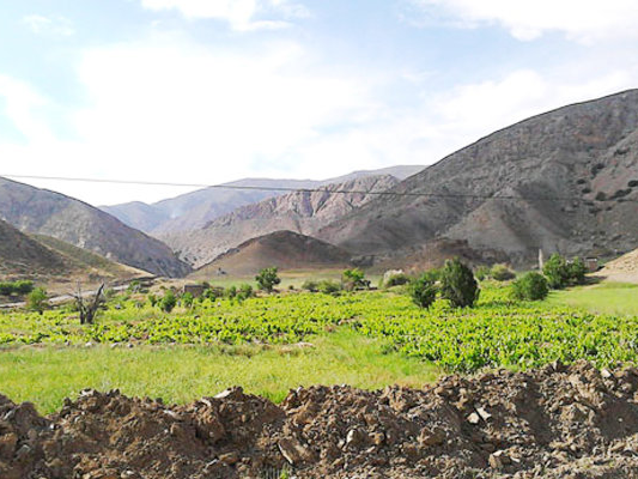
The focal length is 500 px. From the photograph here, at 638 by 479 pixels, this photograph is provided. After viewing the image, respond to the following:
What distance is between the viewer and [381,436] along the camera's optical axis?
17.6 feet

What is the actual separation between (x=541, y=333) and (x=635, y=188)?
6774cm

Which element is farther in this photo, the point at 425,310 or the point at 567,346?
the point at 425,310

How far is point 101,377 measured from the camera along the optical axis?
878 centimetres

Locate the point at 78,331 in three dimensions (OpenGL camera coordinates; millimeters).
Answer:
(-8766, -3344, -18493)

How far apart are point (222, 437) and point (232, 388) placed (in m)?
0.72

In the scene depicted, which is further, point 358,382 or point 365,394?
point 358,382

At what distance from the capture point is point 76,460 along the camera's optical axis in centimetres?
487

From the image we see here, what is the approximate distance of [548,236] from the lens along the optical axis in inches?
2539

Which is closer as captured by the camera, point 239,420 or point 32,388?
point 239,420

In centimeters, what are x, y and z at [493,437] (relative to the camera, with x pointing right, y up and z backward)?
(203, -230, -575)

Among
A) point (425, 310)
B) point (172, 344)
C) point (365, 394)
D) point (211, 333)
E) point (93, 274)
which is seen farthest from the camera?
point (93, 274)

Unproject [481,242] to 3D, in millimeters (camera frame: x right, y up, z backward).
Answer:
(21716, -411, -65934)

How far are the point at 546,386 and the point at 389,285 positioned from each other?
35153 millimetres

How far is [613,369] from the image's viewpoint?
827 centimetres

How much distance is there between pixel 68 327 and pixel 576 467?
19.3m

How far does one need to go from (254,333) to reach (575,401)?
11461 millimetres

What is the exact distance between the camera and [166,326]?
1896cm

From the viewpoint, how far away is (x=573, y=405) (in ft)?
20.1

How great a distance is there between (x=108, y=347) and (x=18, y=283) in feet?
119

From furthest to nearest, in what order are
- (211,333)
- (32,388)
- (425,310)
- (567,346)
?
(425,310) → (211,333) → (567,346) → (32,388)

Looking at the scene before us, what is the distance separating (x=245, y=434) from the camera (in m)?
5.52

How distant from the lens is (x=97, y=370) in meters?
9.44
